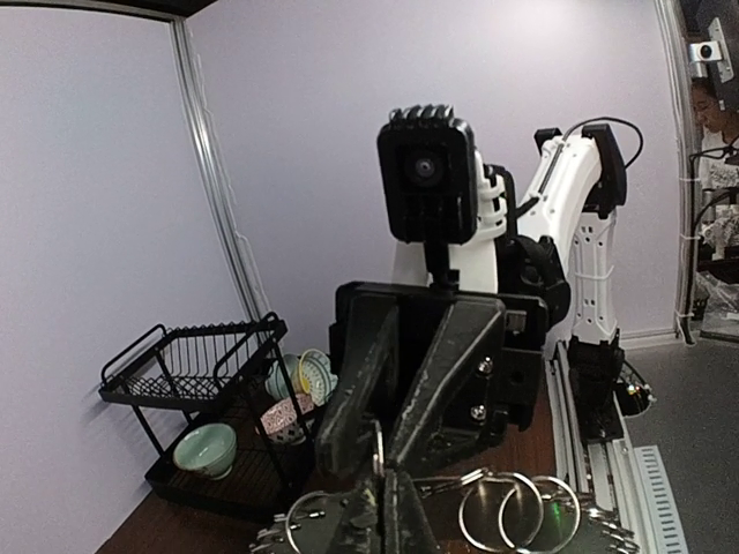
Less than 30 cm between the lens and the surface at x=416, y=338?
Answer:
yes
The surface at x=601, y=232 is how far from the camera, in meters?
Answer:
roughly 0.436 m
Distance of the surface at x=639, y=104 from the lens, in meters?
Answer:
roughly 0.555 m
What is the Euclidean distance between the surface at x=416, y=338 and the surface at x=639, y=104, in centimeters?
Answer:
roughly 70.5 cm
